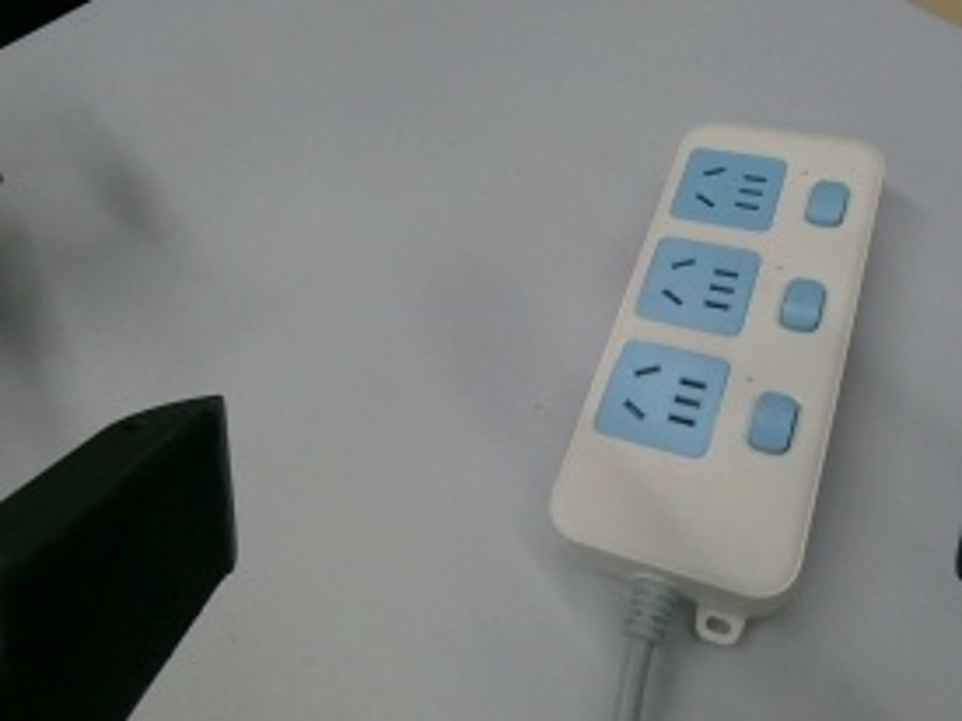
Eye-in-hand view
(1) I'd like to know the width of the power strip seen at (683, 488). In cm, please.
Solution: 6.6 cm
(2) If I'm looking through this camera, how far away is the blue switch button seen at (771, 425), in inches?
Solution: 8.3 in
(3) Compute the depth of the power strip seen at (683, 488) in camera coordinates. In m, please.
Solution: 0.209 m
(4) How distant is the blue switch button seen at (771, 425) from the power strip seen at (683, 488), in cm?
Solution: 3.0 cm
